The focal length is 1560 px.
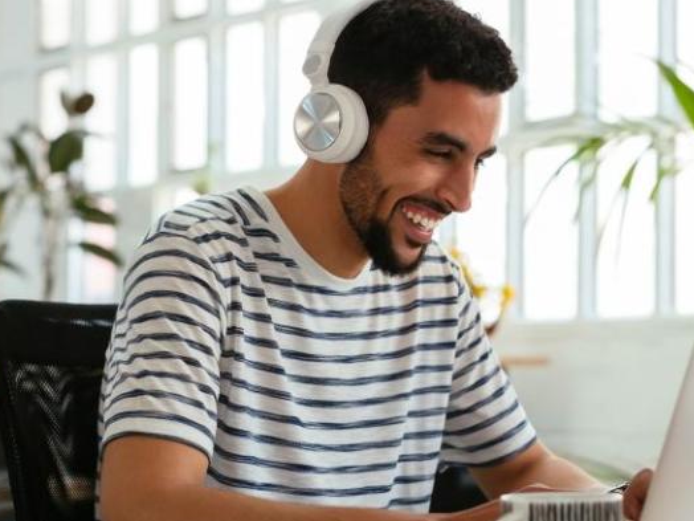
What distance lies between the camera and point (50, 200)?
18.6 ft

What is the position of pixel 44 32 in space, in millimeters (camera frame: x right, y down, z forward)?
(-1198, -903, 6299)

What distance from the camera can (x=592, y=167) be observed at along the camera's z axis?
4158 millimetres

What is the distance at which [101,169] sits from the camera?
19.9 feet

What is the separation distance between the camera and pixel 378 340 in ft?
6.41

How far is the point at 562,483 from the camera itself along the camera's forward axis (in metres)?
1.93

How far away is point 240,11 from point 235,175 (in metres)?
0.57

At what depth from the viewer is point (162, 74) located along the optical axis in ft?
18.8

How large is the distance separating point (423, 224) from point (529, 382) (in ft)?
8.32

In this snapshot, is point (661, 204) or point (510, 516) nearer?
point (510, 516)

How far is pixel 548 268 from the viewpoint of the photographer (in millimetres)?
4461

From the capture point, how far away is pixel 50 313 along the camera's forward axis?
5.81 feet

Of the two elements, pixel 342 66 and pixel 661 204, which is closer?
pixel 342 66

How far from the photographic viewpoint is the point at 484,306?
3765 millimetres

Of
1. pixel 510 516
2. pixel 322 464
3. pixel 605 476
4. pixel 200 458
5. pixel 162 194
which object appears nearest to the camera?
pixel 510 516

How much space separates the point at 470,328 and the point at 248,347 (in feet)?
1.30

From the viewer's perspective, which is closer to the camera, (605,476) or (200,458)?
(200,458)

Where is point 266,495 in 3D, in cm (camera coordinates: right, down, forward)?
(-9, 27, 180)

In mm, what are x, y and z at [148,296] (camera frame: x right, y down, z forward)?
(-211, 38, 1686)

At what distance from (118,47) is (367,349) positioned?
4137 mm

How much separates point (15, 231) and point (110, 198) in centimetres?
57

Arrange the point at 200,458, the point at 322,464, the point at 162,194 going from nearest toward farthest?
the point at 200,458, the point at 322,464, the point at 162,194

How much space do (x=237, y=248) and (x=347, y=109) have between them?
0.21 m
